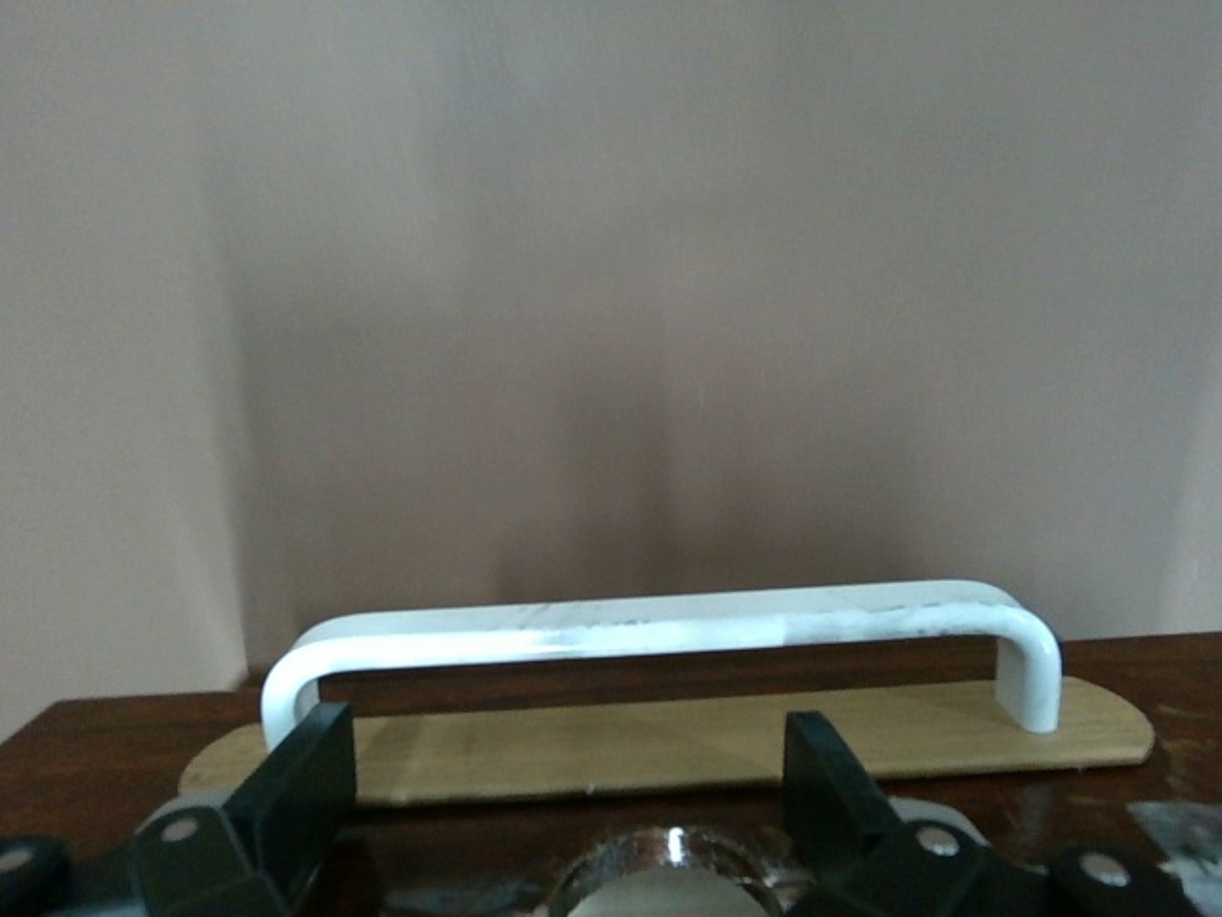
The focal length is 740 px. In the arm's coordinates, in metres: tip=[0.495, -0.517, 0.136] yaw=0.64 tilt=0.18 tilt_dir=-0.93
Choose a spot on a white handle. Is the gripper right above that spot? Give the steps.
White handle: at (669, 619)
Where the gripper would land: (570, 746)
Error right in the picture ≈ 0.021 m
Error up in the picture ≈ 0.033 m
Picture right, in the arm's axes = (cos(yaw), sin(yaw)) = (cos(0.64), sin(0.64)) = (0.802, 0.597)
Picture up, in the arm's axes = (-sin(yaw), cos(yaw)) = (-0.597, 0.802)
Move = error right · picture right + error up · picture up = 0.021 · (0.802, 0.597) + 0.033 · (-0.597, 0.802) = (-0.003, 0.039) m
New position = tip + move = (0.495, -0.517) + (-0.003, 0.039) = (0.492, -0.478) m
Distance to move = √((-0.003)² + 0.039²) = 0.039 m
Lined up (within 0.02 m)? 0.039 ≥ 0.02, so no
